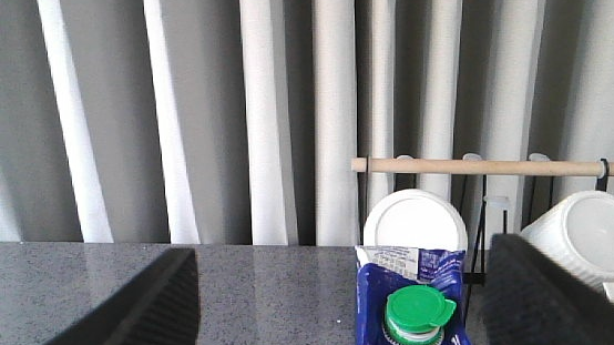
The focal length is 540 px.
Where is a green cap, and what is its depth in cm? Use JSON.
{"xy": [419, 310], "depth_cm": 27.8}
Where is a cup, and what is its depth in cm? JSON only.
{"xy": [592, 234], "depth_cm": 44.8}
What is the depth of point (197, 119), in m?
0.656
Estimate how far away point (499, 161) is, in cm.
51.7
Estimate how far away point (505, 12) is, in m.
0.574
